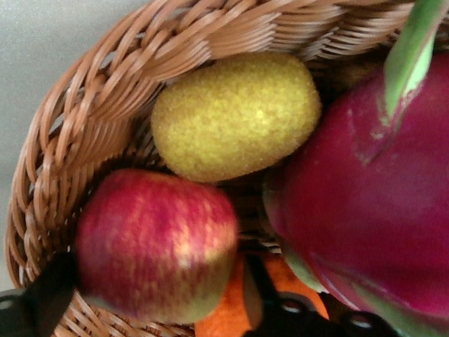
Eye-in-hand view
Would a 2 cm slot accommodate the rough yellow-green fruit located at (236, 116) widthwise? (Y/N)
N
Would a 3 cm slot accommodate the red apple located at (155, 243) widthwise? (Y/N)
N
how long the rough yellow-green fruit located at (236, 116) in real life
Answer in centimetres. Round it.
6 cm
